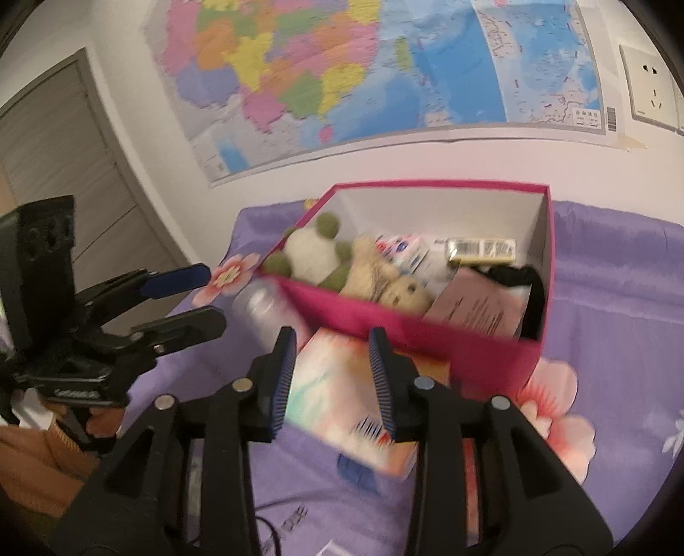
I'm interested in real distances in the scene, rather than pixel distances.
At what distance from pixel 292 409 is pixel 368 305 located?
0.101 m

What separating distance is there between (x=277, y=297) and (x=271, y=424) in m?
0.163

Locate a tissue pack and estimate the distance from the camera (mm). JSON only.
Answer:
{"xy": [337, 393], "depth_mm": 179}

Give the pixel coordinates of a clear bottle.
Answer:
(265,308)

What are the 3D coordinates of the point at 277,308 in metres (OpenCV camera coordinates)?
(-0.048, 0.033, 0.223)

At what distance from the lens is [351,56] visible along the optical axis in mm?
263

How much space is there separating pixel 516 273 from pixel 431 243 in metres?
0.131

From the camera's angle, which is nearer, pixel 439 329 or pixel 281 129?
pixel 439 329

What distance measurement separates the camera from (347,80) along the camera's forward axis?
0.967ft

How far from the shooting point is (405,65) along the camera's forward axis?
0.239m

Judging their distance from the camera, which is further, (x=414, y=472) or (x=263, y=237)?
(x=263, y=237)

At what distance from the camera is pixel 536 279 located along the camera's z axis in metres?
0.179

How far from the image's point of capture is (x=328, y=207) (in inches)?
14.01

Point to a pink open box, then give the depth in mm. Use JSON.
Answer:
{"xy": [470, 355], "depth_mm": 151}

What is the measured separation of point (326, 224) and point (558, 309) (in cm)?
26.3

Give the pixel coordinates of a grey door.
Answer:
[64, 162]

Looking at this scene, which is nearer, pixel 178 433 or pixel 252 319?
pixel 178 433

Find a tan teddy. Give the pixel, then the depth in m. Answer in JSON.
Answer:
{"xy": [384, 282], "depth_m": 0.220}

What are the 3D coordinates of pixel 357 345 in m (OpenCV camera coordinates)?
(0.020, 0.062, 0.211)

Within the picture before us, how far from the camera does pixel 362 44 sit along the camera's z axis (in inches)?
9.57

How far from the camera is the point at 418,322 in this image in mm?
160

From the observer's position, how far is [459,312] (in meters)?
0.186
